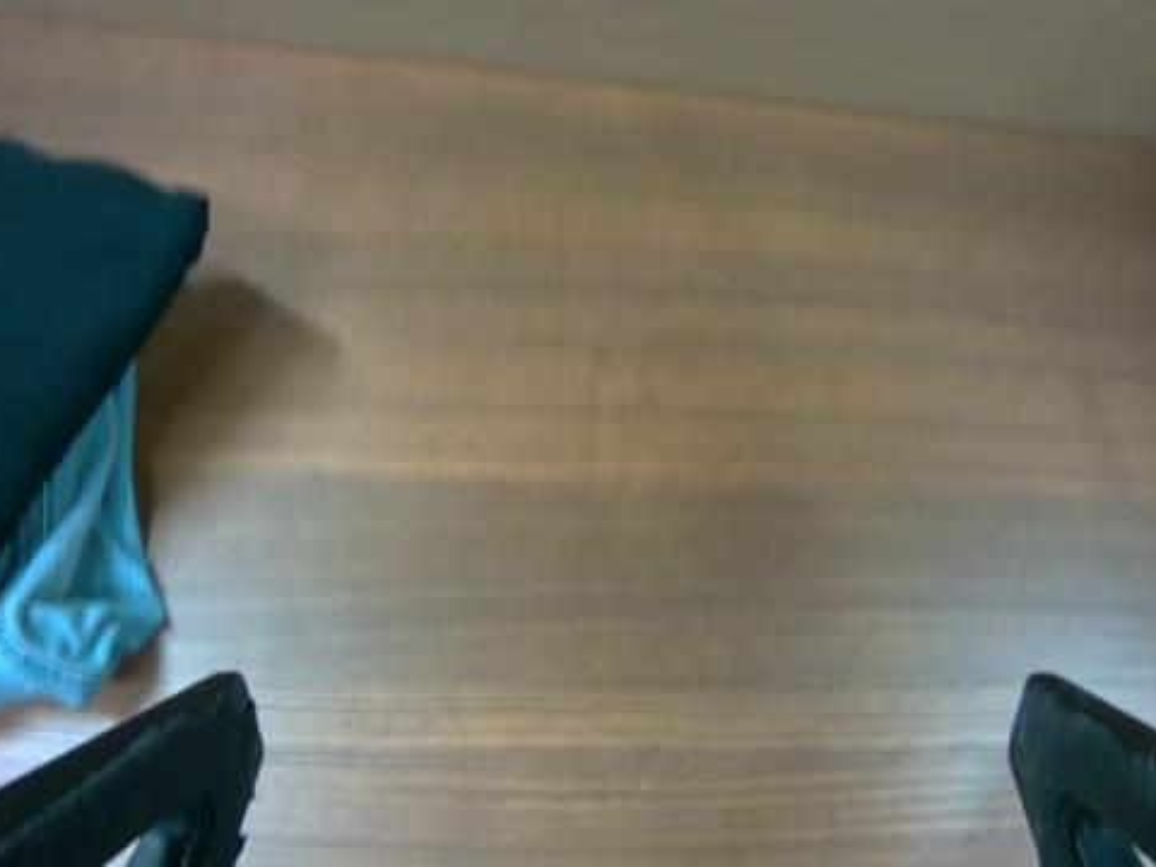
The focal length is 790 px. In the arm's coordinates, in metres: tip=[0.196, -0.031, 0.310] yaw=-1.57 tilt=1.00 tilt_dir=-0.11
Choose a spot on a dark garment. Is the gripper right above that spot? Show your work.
Dark garment: at (32, 249)
Where the gripper would land: (524, 848)
Gap right in the picture ≈ -0.260 m
Gap up in the picture ≈ 0.244 m
Picture right, in the arm's axes = (cos(yaw), sin(yaw)) = (cos(-1.57), sin(-1.57)) = (0.001, -1.000)
Picture up, in the arm's axes = (-sin(yaw), cos(yaw)) = (1.000, 0.001)
Move = gap right * picture right + gap up * picture up = -0.260 * (0.001, -1.000) + 0.244 * (1.000, 0.001) = (0.244, 0.260) m
New position = tip + move = (0.196, -0.031) + (0.244, 0.260) = (0.440, 0.229) m
Length of the move = sqrt(0.244^2 + 0.260^2) = 0.357 m
Lined up (within 0.02 m)? 0.357 >= 0.02, so no
